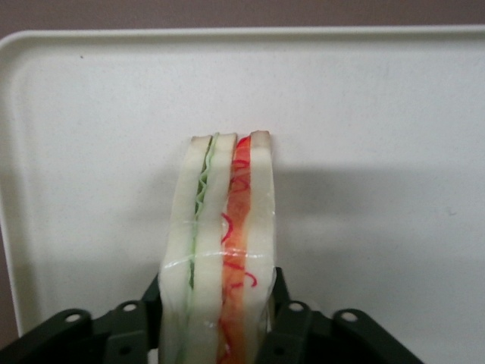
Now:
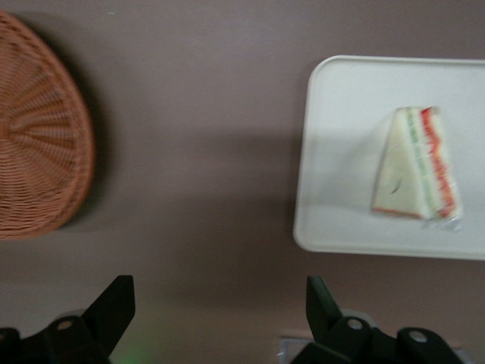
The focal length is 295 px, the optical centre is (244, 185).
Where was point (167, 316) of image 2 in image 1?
out of view
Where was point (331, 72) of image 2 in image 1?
[37, 73]
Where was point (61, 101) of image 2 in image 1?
out of view
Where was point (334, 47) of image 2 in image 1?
[31, 20]
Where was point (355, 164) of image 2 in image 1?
[135, 258]
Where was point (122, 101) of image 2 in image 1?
out of view
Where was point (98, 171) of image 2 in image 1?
out of view
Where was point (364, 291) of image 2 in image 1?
out of view
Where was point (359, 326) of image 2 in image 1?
on the gripper
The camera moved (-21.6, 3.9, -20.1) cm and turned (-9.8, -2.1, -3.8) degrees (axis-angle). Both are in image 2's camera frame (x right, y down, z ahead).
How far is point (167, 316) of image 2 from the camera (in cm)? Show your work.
Same point in image 1: out of view, so can't triangulate
Depth by eye ≈ 50.5 cm
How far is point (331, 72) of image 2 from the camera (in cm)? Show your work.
Same point in image 1: (37, 73)
Lens distortion: small
With the camera's turn undone = (37, 73) rotated by (9.8, 2.1, 3.8) degrees = (45, 0)
Disparity in x = 45 - 331 = -286 px
Pixels from centre = 45 - 244 = -199 px
Depth = (focal length × move right - pixels from centre × move ahead) / disparity = (295 × (-21.6) - (-199) × (-20.1)) / (-286) = (-6372 - 3999.9) / (-286) = -10371.9 / (-286) = 36.3 cm
